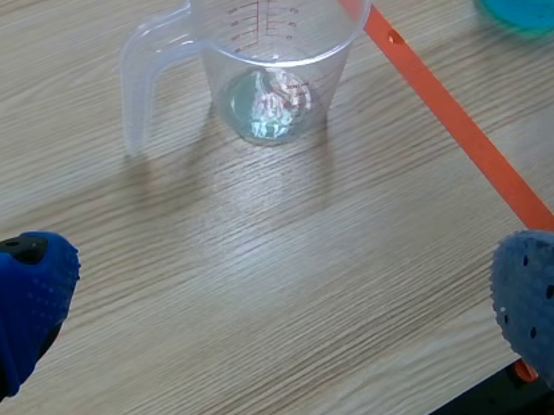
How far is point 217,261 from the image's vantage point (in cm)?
29.4

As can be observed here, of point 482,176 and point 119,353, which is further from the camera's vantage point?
point 482,176

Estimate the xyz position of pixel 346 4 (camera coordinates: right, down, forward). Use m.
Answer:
(0.037, -0.109, 0.288)

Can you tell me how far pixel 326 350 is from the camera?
0.28 m

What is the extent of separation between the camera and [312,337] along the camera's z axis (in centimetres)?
27.8

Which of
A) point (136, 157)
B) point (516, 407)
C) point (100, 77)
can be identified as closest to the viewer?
point (516, 407)

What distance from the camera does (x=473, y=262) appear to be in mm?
306

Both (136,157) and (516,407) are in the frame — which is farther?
(136,157)

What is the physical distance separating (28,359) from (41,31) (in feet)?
1.09

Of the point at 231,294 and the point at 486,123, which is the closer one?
the point at 231,294

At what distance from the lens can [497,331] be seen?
288 millimetres

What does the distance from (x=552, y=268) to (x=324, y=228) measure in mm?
213

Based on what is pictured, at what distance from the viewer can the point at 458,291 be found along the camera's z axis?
11.68 inches

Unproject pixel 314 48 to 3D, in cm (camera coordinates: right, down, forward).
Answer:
(2.4, -10.1, 34.1)

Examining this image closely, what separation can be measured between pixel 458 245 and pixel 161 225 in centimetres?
17.3

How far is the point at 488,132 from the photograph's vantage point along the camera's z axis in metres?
0.35

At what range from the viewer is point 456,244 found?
0.31 meters

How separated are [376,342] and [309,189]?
98 millimetres

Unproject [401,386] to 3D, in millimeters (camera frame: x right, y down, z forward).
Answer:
(64, 93, 270)

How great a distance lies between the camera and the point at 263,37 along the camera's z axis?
0.34 metres

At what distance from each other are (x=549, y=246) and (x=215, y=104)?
0.864 ft

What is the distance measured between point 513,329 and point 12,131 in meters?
0.31

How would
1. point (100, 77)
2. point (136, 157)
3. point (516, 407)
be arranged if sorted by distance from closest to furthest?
point (516, 407) < point (136, 157) < point (100, 77)
